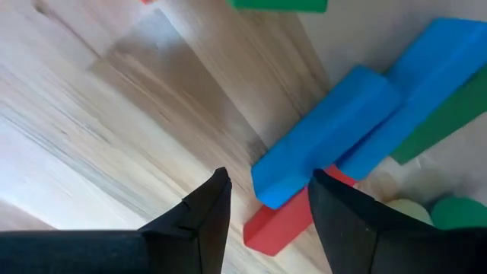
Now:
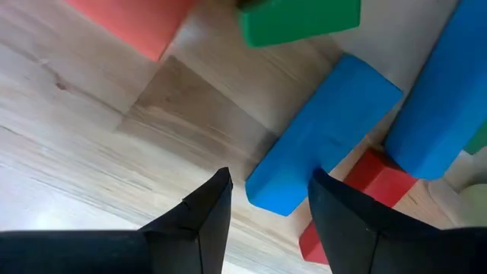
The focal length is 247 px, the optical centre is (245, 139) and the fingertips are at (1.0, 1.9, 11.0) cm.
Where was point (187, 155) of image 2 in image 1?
[154, 114]
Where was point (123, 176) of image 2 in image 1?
[82, 120]
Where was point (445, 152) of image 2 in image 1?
[374, 155]
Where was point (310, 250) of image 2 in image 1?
[252, 235]
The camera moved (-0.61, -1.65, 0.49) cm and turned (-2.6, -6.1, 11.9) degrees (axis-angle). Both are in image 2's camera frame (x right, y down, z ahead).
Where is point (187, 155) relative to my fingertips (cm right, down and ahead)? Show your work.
In image 1: (154, 114)
Lens distortion: small
With the camera's turn undone = (154, 114) rotated by (2.6, 6.1, -11.9) degrees = (178, 120)
Parallax in y = 120 − 155 = -35 px
Pixels from centre = 120 − 139 = -19 px
Depth = (focal length × move down − pixels from centre × move ahead) ÷ parallax = (247 × (-1.65) − (-19) × 0.49) ÷ (-35) = (-407.55 − (-9.31)) ÷ (-35) = -398.24 ÷ (-35) = 11.4 cm
Right of the camera = (x − centre x) × depth ÷ focal length = (187 − 245) × 11.4 ÷ 247 = -2.7 cm
Down from the camera = (y − centre y) × depth ÷ focal length = (155 − 139) × 11.4 ÷ 247 = 0.7 cm
Offset = (right, down, depth) − fingertips = (-2.7, 0.7, 11.4) − (1.0, 1.9, 11.0) = (-3.7, -1.2, 0.4) cm
Is that point where the fingertips would close? maybe
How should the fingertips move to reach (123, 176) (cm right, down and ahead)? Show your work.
In image 1: (82, 120)
Lens distortion: small
With the camera's turn undone = (82, 120) rotated by (2.6, 6.1, -11.9) degrees = (116, 140)
Parallax in y = 140 − 176 = -36 px
Pixels from centre = 140 − 139 = 1 px
Depth = (focal length × move down − pixels from centre × move ahead) ÷ parallax = (247 × (-1.65) − 1 × 0.49) ÷ (-36) = (-407.55 − 0.49) ÷ (-36) = -408.04 ÷ (-36) = 11.3 cm
Right of the camera = (x − centre x) × depth ÷ focal length = (123 − 245) × 11.3 ÷ 247 = -5.6 cm
Down from the camera = (y − centre y) × depth ÷ focal length = (176 − 139) × 11.3 ÷ 247 = 1.7 cm
Offset = (right, down, depth) − fingertips = (-5.6, 1.7, 11.3) − (1.0, 1.9, 11.0) = (-6.6, -0.2, 0.3) cm
Is that point where the fingertips would close? no
